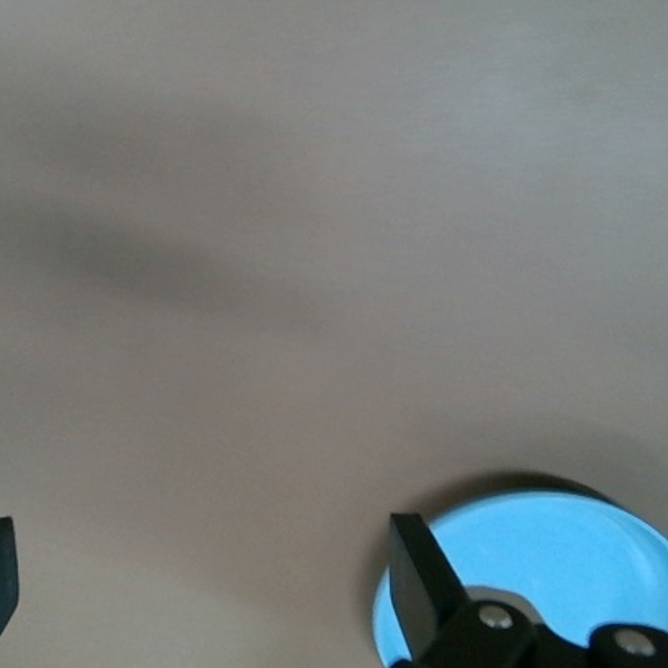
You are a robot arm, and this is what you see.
| jaw alignment to the blue plate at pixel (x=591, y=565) | Right 23.8 cm, then down 14.1 cm. |
| jaw tips to the blue plate forward along the gripper's pointing direction | 22.5 cm. |
